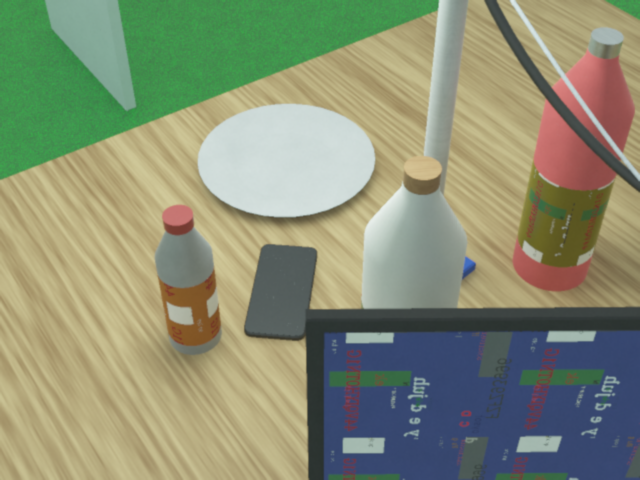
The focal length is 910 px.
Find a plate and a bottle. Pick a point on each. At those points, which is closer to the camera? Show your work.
Plate: at (286, 160), depth ≈ 121.5 cm
Bottle: at (187, 284), depth ≈ 90.9 cm
Comparison: 90.9 < 121.5
Closer to the camera: bottle
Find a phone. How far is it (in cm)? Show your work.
Position in the image: (281, 292)
Edge pixels: (252, 287), (310, 296)
Size in the image = √((310 - 252)² + (296 - 287)²) = 59 px
Real size ≈ 6.8 cm
Depth = focal length · real size / size in the image = 910 · 6.8 / 59 = 104.9 cm
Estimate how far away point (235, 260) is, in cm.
108.8
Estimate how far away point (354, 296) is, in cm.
104.7
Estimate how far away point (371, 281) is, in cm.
78.7
